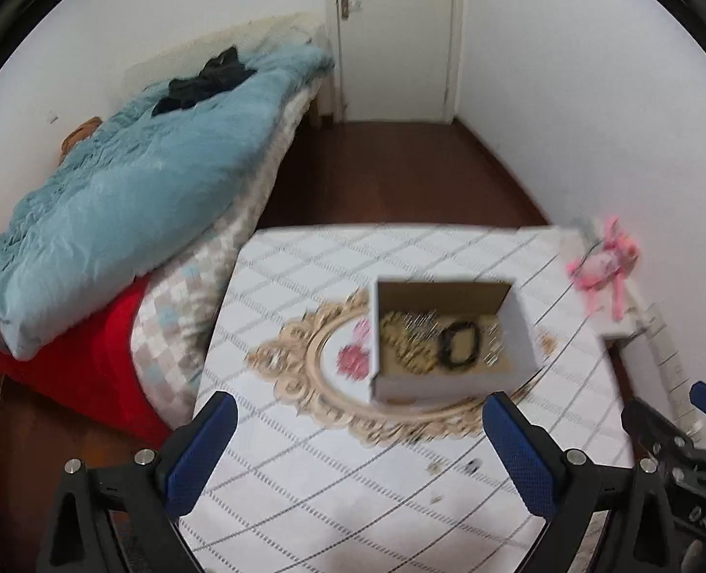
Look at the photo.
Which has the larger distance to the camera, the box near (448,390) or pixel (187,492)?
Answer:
box near (448,390)
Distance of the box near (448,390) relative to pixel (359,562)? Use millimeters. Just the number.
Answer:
204
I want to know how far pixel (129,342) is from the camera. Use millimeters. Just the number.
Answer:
321
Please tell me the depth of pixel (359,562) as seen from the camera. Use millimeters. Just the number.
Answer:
196
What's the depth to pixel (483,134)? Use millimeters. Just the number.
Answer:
1620
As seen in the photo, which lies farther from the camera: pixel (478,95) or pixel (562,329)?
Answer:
pixel (478,95)
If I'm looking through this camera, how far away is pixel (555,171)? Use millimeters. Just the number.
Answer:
975
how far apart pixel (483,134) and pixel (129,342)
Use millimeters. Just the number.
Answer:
2026
